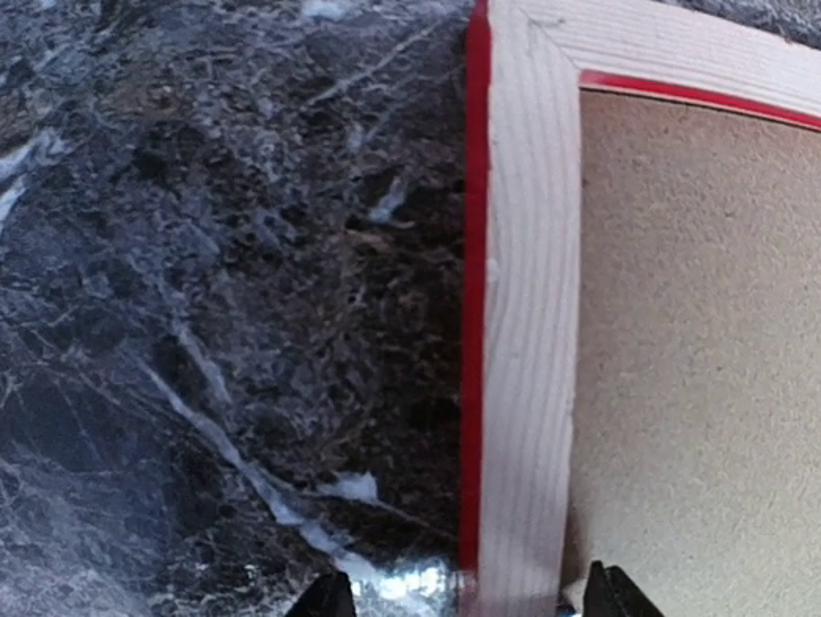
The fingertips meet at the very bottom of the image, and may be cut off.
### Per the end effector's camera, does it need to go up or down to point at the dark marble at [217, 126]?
up

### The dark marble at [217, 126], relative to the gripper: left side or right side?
left

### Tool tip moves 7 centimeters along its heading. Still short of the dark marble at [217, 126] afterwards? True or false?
false

